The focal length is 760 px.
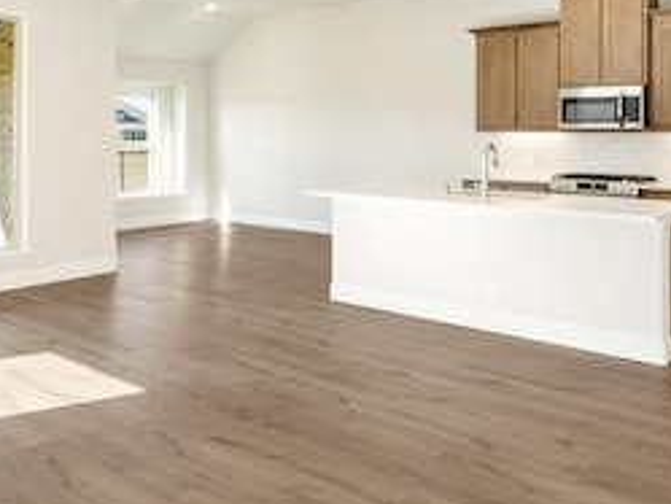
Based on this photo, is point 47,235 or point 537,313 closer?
point 537,313

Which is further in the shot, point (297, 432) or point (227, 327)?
point (227, 327)

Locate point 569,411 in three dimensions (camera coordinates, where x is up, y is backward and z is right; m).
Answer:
(-0.74, -4.11, 1.11)

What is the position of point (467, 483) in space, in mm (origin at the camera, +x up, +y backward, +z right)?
(-883, -3298, 491)

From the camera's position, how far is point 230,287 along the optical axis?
675 centimetres

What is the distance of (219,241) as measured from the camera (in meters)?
9.35

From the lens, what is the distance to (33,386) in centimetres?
412

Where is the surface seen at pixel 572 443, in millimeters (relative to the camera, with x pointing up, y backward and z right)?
(-807, -3729, 1012)

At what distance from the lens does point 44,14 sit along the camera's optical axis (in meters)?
6.26

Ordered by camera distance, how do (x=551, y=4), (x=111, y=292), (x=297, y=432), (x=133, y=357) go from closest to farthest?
1. (x=297, y=432)
2. (x=133, y=357)
3. (x=111, y=292)
4. (x=551, y=4)

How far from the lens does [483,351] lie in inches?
198

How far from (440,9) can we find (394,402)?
19.6 feet

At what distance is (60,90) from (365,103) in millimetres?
4267

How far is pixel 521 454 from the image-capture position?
141 inches

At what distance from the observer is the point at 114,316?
559 centimetres

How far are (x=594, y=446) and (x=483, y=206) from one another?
1.97 m

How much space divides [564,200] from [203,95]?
693 centimetres

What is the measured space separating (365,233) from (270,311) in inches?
37.1

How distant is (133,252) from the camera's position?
8429 millimetres

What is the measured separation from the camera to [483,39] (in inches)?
311

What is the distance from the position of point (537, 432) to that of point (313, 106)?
6.95 m

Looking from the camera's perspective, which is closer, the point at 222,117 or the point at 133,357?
the point at 133,357

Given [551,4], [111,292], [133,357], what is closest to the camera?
[133,357]
